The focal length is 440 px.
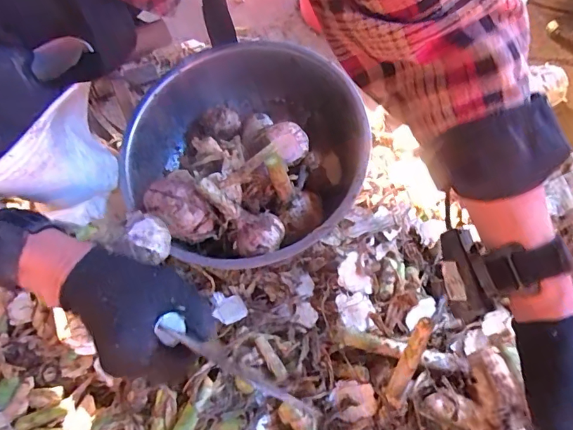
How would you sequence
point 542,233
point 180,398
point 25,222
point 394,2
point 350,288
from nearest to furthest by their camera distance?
point 394,2, point 542,233, point 25,222, point 180,398, point 350,288

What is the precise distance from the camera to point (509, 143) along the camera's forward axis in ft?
0.907

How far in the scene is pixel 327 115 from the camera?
1.692 ft

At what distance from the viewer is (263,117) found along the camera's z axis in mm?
508

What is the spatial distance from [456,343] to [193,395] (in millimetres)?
269

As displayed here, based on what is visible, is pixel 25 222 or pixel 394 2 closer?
pixel 394 2

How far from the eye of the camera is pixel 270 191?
1.488 ft

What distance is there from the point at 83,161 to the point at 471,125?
0.327 m

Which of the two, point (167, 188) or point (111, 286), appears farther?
point (167, 188)

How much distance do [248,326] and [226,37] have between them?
0.323 m

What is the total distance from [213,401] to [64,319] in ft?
0.610

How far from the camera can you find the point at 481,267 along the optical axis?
334 millimetres

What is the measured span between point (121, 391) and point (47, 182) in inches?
8.37

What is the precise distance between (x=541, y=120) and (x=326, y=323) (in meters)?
0.257

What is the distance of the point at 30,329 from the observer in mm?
498

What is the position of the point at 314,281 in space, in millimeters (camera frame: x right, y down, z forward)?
(30, 71, 469)

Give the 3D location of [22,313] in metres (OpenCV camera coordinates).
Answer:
(-0.296, 0.111, 0.490)

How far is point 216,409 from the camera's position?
15.12 inches

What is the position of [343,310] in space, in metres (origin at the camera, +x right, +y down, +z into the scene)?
(0.058, 0.096, 0.438)

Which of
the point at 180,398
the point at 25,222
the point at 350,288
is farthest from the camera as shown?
the point at 350,288

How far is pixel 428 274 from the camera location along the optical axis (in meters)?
0.487

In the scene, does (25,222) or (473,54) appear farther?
(25,222)

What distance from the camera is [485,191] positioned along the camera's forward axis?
0.287m
